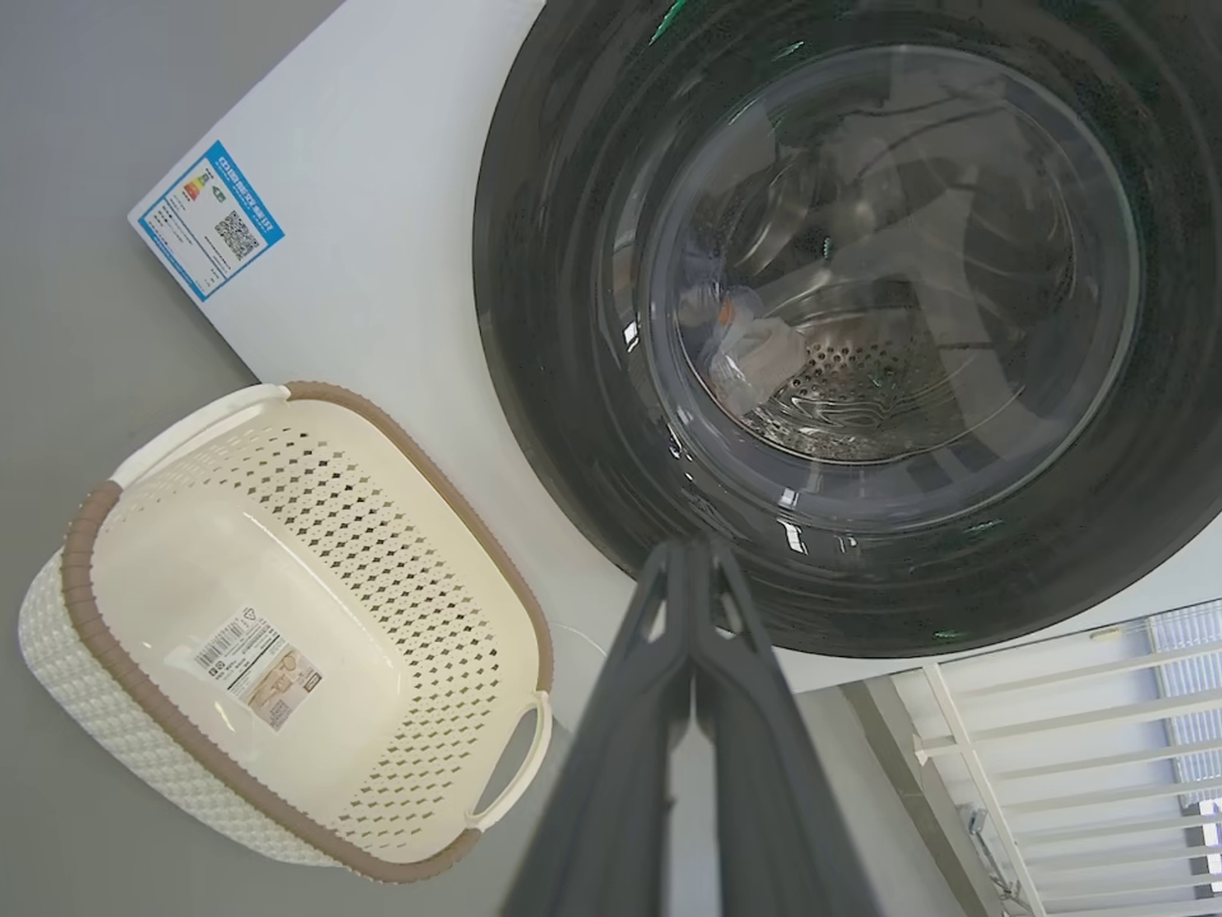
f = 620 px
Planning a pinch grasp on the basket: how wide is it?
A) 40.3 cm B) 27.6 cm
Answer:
B
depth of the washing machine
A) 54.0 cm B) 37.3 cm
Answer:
B
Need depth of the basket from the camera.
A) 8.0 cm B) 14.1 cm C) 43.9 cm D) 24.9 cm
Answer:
C
